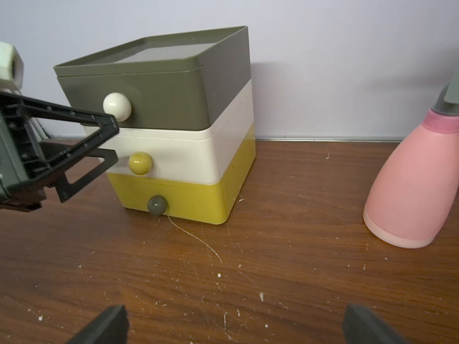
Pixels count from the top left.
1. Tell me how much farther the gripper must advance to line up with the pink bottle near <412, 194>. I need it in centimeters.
16.5cm
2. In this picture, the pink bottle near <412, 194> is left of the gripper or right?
right
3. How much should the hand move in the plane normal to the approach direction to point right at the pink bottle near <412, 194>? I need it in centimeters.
right: 20.1cm, then down: 3.4cm
